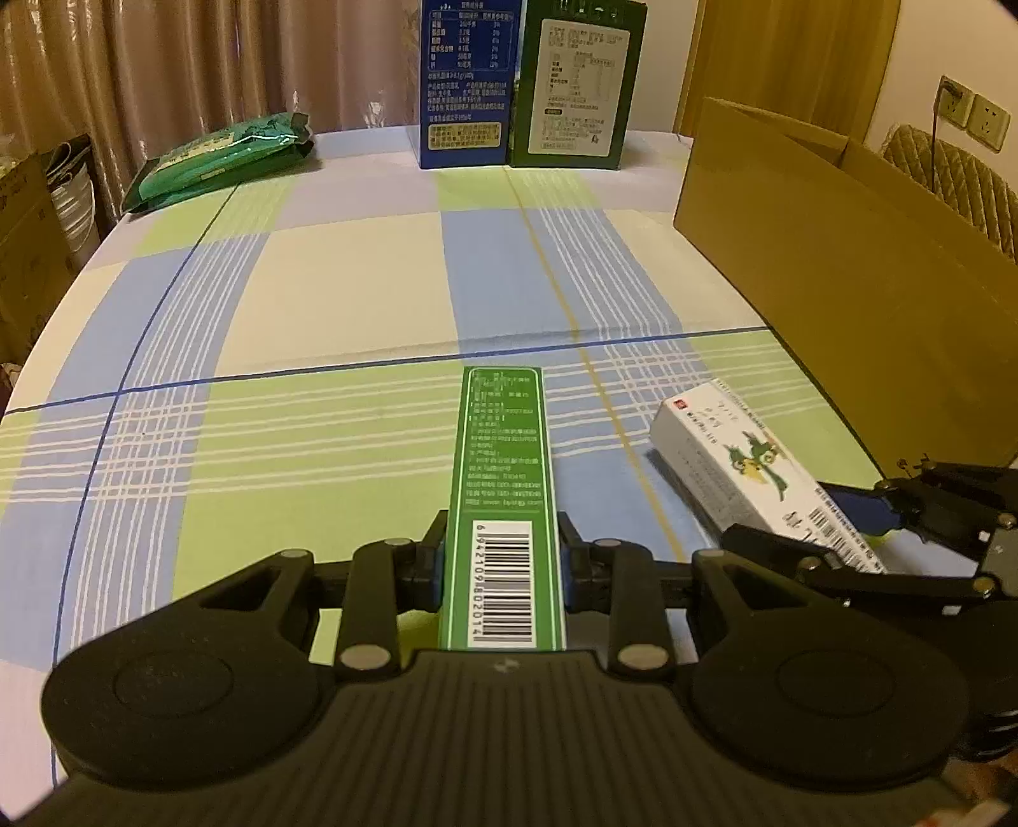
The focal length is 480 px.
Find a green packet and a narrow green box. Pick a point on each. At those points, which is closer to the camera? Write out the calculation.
Green packet: pixel (249, 150), depth ~ 38.6 cm
Narrow green box: pixel (503, 567), depth ~ 11.3 cm
Comparison: 11.3 < 38.6
Answer: narrow green box
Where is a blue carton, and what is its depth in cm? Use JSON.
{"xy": [468, 38], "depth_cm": 34.2}
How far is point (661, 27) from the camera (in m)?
0.566
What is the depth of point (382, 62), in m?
1.053
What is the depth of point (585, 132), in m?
0.436
